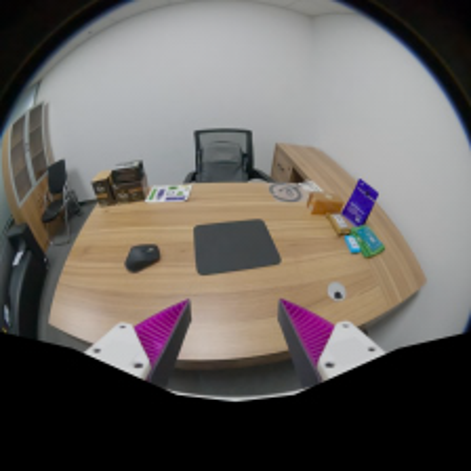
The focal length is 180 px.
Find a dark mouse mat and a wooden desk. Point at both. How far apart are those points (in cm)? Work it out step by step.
Dark mouse mat: at (234, 247), depth ≈ 58.3 cm
Wooden desk: at (211, 295), depth ≈ 46.0 cm
Gap in the image plane ≈ 13.3 cm
Depth gap = 58.3 - 46.0 = 12.3 cm
Straight-line distance = √(gap in the image plane² + depth gap²) = √(13.3² + 12.3²) = 18.1 cm
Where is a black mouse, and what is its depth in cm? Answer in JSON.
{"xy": [141, 257], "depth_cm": 48.1}
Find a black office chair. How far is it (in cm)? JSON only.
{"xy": [221, 156], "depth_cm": 115.0}
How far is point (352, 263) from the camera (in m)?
0.56
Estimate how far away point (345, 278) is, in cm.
51.5
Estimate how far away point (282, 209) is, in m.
0.75
